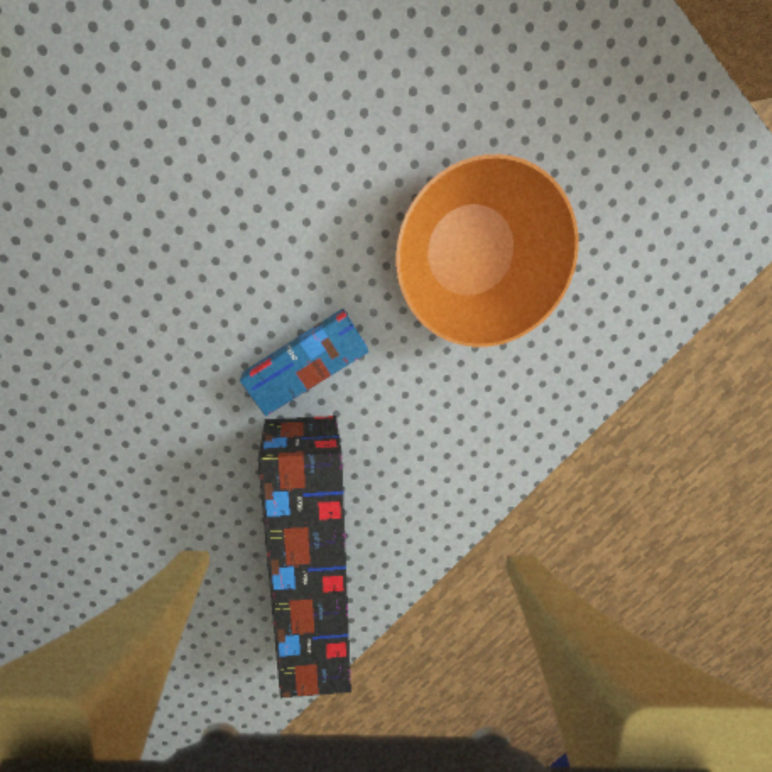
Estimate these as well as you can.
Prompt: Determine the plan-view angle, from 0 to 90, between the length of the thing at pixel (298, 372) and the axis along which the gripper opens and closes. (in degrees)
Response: ~32°

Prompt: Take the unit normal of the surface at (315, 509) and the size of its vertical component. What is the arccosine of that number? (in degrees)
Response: ~0°

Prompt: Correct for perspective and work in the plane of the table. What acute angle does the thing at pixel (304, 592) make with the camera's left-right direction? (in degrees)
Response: ~89°

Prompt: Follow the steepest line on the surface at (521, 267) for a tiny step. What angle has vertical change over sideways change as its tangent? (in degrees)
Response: ~49°

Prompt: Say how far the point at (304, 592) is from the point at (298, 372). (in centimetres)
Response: ~16 centimetres

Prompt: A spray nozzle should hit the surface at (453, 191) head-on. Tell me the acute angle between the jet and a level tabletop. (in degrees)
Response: ~37°

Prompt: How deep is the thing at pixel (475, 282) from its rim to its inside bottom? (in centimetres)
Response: ~5 centimetres

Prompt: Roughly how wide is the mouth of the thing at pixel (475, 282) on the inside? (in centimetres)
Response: ~12 centimetres

